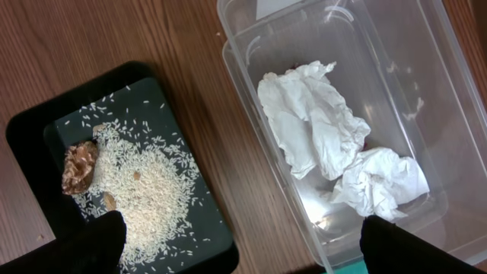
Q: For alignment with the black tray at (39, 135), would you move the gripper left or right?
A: left
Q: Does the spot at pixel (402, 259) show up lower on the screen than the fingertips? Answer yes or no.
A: yes
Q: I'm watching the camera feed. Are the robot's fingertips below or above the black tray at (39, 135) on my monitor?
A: below
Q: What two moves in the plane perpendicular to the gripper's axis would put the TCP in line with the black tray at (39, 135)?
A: 0.261 m left, 0.063 m down
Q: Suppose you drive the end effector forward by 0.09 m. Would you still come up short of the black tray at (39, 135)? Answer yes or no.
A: yes
